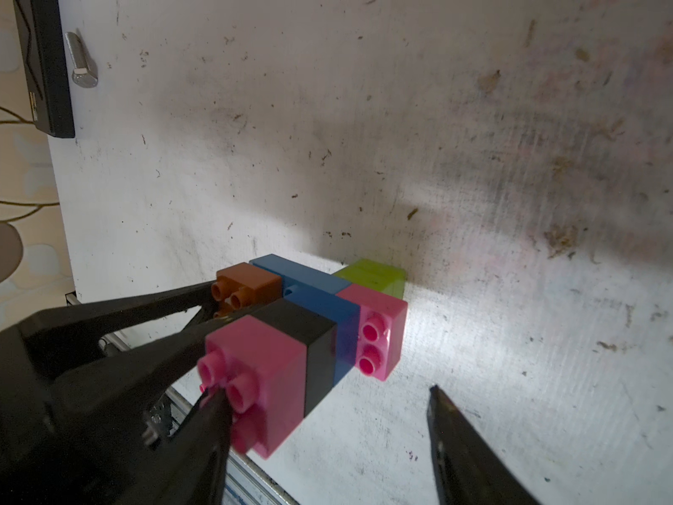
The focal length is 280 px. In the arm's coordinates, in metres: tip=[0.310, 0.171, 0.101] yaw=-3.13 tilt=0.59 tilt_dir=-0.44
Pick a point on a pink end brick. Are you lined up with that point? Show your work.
Pink end brick: at (265, 385)
Going straight down, the gripper lands at: (381, 344)
Offset right in the image ≈ -0.016 m
Offset up in the image ≈ 0.010 m (measured parallel to the ground, though from here the point appears below the landing spot)
Image right, in the arm's axes = (cos(yaw), sin(yaw)) = (cos(-3.13), sin(-3.13)) = (-1.000, -0.012)
Image up, in the arm's axes = (-sin(yaw), cos(yaw)) = (0.012, -1.000)
Move = offset right * image right + offset up * image up = -0.016 * (-1.000, -0.012) + 0.010 * (0.012, -1.000) = (0.016, -0.010) m
Goal = tip + move = (0.310, 0.171) + (0.016, -0.010) = (0.326, 0.161) m
Length of the move = sqrt(0.016^2 + (-0.010)^2) = 0.019 m
Lined up (within 0.02 m)? 0.019 < 0.02, so yes
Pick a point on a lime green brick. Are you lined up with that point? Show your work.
Lime green brick: at (374, 275)
Going straight down, the gripper lands at: (381, 344)
Offset right in the image ≈ -0.020 m
Offset up in the image ≈ 0.017 m
Image right, in the arm's axes = (cos(yaw), sin(yaw)) = (cos(-3.13), sin(-3.13)) = (-1.000, -0.012)
Image up, in the arm's axes = (-sin(yaw), cos(yaw)) = (0.012, -1.000)
Move = offset right * image right + offset up * image up = -0.020 * (-1.000, -0.012) + 0.017 * (0.012, -1.000) = (0.020, -0.017) m
Goal = tip + move = (0.310, 0.171) + (0.020, -0.017) = (0.330, 0.154) m
Length of the move = sqrt(0.020^2 + (-0.017)^2) = 0.026 m
Lined up (within 0.02 m)? 0.026 >= 0.02, so no
